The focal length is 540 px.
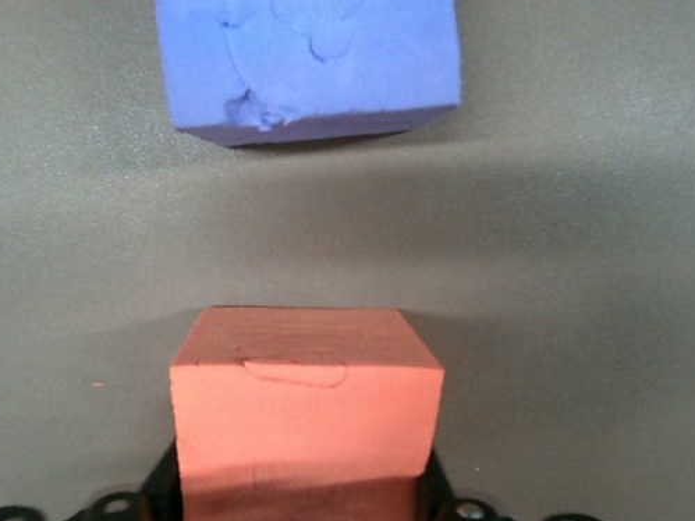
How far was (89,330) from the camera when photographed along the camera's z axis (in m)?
0.175

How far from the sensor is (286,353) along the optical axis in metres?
0.132

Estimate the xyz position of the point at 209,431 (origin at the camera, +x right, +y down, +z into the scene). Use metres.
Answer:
(-0.032, 0.040, 0.125)

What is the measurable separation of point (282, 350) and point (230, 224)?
55mm

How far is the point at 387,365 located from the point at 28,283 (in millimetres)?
123

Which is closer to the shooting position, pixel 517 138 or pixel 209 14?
pixel 209 14

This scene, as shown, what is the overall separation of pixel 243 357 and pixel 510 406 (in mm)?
103

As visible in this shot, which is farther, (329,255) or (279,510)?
(329,255)

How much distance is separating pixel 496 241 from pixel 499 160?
0.085 feet

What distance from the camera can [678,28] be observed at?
0.171 m

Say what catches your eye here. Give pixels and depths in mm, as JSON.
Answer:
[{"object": "orange block", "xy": [304, 393], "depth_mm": 125}, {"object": "purple cube", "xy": [307, 31], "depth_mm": 114}]

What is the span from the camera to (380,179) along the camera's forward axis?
173mm

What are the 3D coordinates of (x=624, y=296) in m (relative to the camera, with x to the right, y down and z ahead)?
(0.093, 0.012, 0.182)

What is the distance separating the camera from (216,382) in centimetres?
12.2

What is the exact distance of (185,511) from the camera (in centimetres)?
12.8

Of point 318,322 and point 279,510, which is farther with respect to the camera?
point 318,322

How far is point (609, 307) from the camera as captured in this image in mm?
182

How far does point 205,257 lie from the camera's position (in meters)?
0.173
